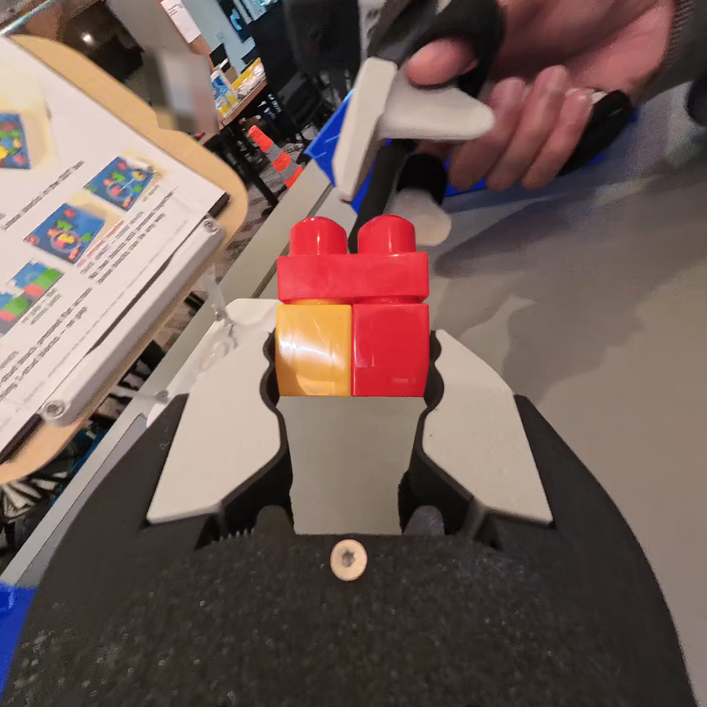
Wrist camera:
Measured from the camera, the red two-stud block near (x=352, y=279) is 12 cm away.
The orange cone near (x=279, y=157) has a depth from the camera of 164 cm.
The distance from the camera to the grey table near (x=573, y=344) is 18 cm.
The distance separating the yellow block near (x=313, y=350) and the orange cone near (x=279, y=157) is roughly 191 cm.
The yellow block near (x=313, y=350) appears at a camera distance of 12 cm.
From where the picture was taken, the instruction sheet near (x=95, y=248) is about 25 cm away.
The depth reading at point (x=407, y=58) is 13 cm.
